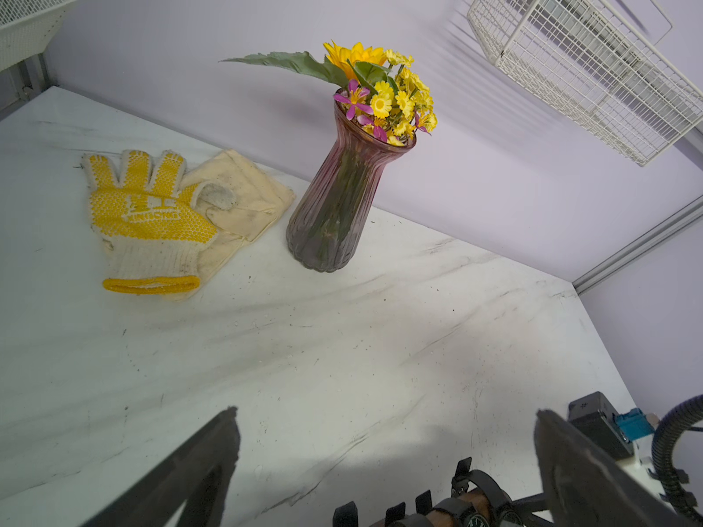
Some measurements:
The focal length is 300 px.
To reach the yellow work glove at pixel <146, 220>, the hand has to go left.
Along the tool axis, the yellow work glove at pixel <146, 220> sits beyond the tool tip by 25 cm.
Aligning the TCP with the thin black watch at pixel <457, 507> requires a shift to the right.
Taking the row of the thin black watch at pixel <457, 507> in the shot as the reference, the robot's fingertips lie above it.
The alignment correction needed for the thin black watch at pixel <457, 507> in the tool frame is 6 cm right and 20 cm down.
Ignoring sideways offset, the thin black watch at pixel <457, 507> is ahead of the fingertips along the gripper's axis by 7 cm.
